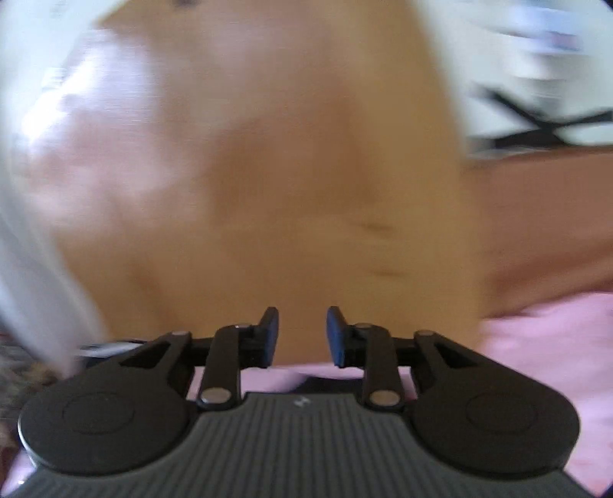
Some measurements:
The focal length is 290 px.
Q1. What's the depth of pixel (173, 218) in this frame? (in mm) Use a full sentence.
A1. Pixel (173, 218) appears at a camera distance of 268 mm.

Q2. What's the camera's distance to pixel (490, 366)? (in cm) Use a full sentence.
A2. Seen from the camera, pixel (490, 366) lies at a depth of 6.2 cm.

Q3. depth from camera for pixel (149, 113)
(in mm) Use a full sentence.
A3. Relative to the camera, pixel (149, 113) sits at a depth of 218 mm.

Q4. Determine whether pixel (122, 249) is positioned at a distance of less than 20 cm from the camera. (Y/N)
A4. N.

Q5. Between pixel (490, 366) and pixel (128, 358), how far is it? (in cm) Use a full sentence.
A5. The estimated distance from pixel (490, 366) to pixel (128, 358) is 10.1 cm.

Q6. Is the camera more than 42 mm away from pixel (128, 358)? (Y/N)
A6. Y.

